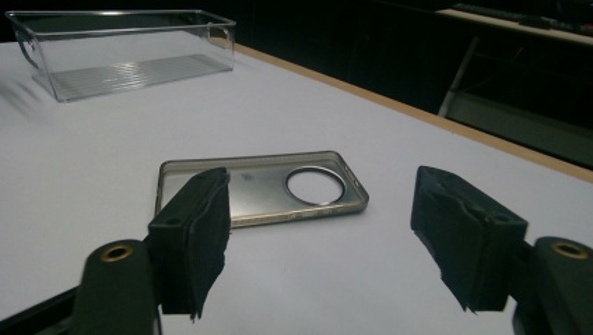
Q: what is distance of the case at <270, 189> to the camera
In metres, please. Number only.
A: 0.261
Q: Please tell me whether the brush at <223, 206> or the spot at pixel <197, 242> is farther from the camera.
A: Not in the image
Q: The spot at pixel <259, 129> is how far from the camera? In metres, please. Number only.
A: 0.344
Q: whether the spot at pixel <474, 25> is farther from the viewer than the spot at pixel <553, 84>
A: No
